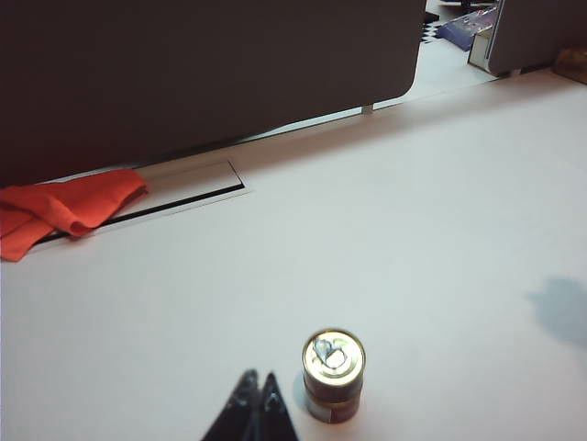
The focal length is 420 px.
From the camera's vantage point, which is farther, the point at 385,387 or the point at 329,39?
the point at 329,39

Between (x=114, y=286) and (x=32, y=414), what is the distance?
0.534 feet

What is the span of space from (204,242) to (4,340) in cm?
24.9

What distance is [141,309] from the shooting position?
48.9 cm

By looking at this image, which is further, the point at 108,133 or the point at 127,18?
the point at 108,133

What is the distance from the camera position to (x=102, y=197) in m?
0.63

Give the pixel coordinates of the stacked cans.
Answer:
[332,375]

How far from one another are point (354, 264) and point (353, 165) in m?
0.23

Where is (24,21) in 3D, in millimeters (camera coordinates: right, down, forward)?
(-345, -249, 516)

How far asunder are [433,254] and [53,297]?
0.48 meters

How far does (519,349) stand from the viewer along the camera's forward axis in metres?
0.43

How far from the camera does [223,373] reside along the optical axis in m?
0.42

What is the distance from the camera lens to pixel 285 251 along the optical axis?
557 millimetres

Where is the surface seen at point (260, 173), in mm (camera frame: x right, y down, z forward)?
(-68, -82, 703)

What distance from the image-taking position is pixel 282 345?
446mm

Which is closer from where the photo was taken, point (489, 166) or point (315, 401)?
point (315, 401)

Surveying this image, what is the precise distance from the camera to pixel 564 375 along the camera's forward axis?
41.2 cm

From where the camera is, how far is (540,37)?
929mm
